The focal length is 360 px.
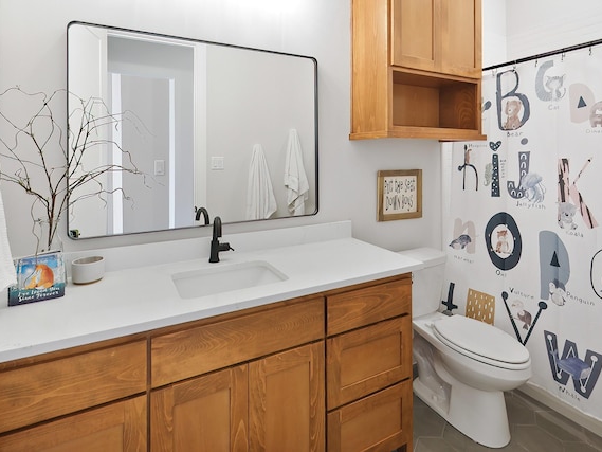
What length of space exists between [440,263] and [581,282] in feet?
2.09

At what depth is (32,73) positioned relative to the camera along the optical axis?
4.15 ft

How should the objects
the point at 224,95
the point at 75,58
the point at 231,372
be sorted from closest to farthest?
1. the point at 231,372
2. the point at 75,58
3. the point at 224,95

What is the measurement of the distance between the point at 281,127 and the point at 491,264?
1461 mm

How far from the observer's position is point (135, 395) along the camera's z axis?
38.4 inches

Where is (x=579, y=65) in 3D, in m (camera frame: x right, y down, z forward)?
(1.30, -0.75, 1.73)

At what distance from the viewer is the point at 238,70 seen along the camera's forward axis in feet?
5.34

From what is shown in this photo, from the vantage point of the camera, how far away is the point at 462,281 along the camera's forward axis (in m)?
2.32

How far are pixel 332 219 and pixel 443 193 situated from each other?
0.87 meters

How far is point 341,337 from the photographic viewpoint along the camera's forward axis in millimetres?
1343

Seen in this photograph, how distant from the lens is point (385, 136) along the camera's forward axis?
1720 millimetres

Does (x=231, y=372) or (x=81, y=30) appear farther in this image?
(x=81, y=30)

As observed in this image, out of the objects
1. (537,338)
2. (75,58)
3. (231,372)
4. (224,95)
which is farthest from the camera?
(537,338)

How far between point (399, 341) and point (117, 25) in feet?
5.53

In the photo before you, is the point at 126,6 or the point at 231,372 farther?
the point at 126,6

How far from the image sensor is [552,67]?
1.82 m

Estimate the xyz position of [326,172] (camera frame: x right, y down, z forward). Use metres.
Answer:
(0.13, -0.28, 1.91)

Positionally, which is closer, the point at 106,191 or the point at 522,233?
the point at 106,191

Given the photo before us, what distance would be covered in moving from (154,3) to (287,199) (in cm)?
99

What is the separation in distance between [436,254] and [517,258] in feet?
1.41

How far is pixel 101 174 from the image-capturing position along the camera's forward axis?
139 centimetres

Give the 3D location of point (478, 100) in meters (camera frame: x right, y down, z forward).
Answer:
(0.96, -0.68, 1.98)

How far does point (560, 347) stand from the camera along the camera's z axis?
1.90 m
